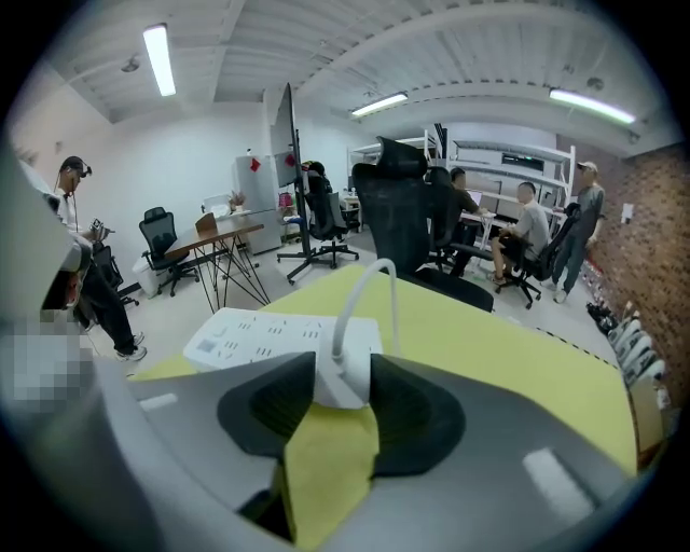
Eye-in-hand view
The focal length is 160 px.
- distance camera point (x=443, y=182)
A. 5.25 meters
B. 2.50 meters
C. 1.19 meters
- C. 1.19 meters
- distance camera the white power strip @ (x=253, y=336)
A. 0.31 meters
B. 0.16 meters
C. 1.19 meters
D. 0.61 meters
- B. 0.16 meters
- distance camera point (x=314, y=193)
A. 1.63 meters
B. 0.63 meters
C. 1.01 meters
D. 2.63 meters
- A. 1.63 meters
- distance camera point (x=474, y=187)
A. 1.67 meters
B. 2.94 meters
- B. 2.94 meters
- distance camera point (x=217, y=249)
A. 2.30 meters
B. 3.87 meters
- A. 2.30 meters
